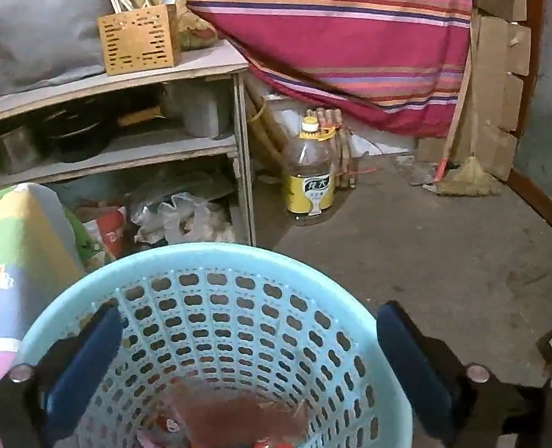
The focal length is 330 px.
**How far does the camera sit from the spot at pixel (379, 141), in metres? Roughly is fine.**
1.35 m

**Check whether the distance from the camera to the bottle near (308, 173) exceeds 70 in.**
No

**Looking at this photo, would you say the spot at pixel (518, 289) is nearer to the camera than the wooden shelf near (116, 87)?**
No

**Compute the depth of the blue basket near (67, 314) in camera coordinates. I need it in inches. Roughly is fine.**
8 in

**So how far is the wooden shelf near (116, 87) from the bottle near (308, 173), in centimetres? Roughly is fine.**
60 cm

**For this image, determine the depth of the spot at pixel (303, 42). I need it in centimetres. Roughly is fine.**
92 cm

